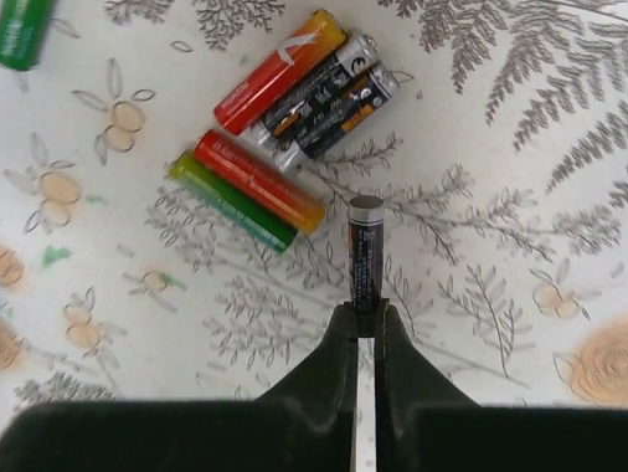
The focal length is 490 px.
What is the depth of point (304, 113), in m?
0.137
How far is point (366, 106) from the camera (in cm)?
13.6
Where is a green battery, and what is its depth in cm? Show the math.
Position in the image: (188, 170)
Opposite edges: (176, 161), (290, 244)
Size in the image = sqrt((290 - 176)^2 + (244 - 161)^2) = 141 px
Physical size ≈ 4.2 cm
Distance = focal length * physical size / size in the image = 490 * 4.2 / 141 = 14.6 cm
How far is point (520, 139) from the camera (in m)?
0.148
